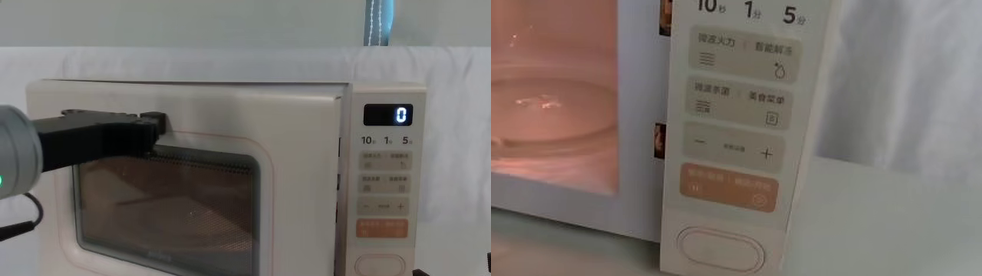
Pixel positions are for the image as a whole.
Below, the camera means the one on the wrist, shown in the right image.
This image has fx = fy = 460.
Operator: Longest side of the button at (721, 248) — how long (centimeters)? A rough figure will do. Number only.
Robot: 6
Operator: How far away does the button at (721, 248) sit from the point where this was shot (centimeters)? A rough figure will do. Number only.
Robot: 30
